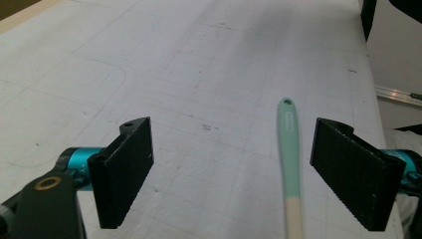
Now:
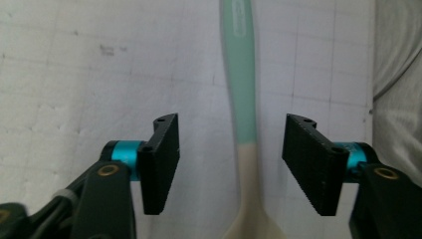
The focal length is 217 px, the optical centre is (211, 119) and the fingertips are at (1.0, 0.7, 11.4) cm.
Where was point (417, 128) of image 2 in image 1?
out of view
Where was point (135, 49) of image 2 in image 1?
[223, 129]
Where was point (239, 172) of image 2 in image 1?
[287, 219]
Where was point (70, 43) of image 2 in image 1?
[186, 120]
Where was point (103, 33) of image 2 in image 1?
[206, 118]
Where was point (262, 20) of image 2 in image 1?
[304, 125]
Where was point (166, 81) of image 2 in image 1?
[239, 149]
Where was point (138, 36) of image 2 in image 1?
[226, 123]
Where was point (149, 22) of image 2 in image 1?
[234, 117]
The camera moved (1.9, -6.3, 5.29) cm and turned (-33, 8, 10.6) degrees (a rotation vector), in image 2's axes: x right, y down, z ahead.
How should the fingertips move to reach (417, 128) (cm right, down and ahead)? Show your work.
Same point in image 1: out of view, so can't triangulate
Depth by eye ≈ 19.5 cm
Right of the camera ≈ 18.7 cm
Down from the camera ≈ 0.9 cm
Offset = (right, down, depth) − fingertips = (18.7, 0.9, 19.5) − (1.0, 0.7, 11.4) = (17.7, 0.2, 8.1) cm
Between the fingers? no
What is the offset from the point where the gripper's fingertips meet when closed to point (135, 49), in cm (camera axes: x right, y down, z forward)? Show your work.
Same point in image 1: (223, 129)
Lens distortion: small
Corrected for the turn = (223, 129) rotated by (33, -8, -10.6) degrees = (180, -7)
Disparity in y = -7 − 49 = -56 px
Pixels from centre = -7 − 119 = -126 px
Depth = (focal length × move down − pixels from centre × move ahead) / disparity = (217 × (-6.3) − (-126) × 5.29) / (-56) = (-1367.1 − (-666.54)) / (-56) = -700.56 / (-56) = 12.5 cm
Right of the camera = (x − centre x) × depth / focal length = (135 − 211) × 12.5 / 217 = -4.4 cm
Down from the camera = (y − centre y) × depth / focal length = (49 − 119) × 12.5 / 217 = -4.0 cm
Offset = (right, down, depth) − fingertips = (-4.4, -4.0, 12.5) − (1.0, 0.7, 11.4) = (-5.4, -4.7, 1.1) cm
Between the fingers? no
